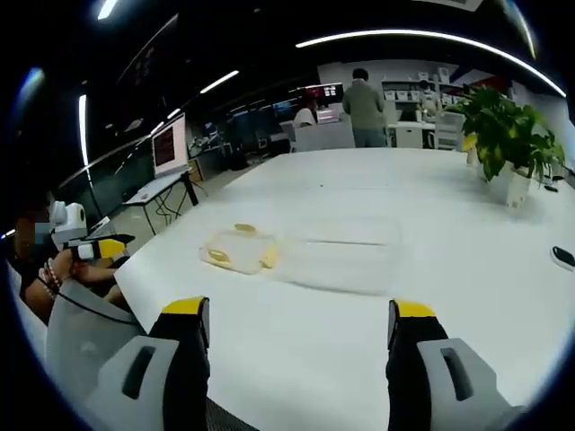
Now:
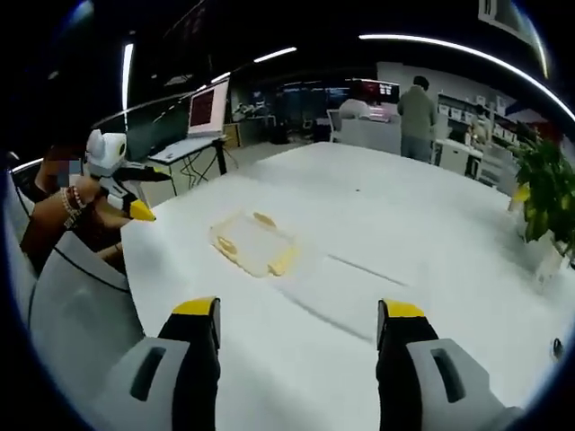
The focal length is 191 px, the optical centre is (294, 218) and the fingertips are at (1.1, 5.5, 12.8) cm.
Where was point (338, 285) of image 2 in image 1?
[324, 260]
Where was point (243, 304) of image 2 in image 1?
[241, 299]
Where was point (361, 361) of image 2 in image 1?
[362, 315]
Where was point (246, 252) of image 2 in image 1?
[237, 257]
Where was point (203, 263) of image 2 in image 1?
[200, 278]
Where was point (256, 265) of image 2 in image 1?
[248, 265]
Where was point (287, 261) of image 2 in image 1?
[273, 254]
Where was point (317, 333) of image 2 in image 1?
[319, 301]
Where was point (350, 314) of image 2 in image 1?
[345, 278]
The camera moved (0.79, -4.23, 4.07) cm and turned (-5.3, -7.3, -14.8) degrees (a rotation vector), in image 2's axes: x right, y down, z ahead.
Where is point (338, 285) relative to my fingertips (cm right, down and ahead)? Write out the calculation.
Same point in image 1: (324, 260)
Lens distortion: too large to triangulate
Depth by eye ≈ 26.5 cm
Right of the camera ≈ 6.5 cm
Down from the camera ≈ 9.9 cm
Offset = (right, down, depth) − fingertips = (6.5, 9.9, 26.5) − (1.1, 5.5, 12.8) = (5.4, 4.4, 13.7) cm
Between the fingers? no
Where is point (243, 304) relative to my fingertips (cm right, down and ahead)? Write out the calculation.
Same point in image 1: (241, 299)
Lens distortion: too large to triangulate
Depth by eye ≈ 24.2 cm
Right of the camera ≈ -7.3 cm
Down from the camera ≈ 12.2 cm
Offset = (right, down, depth) − fingertips = (-7.3, 12.2, 24.2) − (1.1, 5.5, 12.8) = (-8.4, 6.7, 11.4) cm
Between the fingers? no
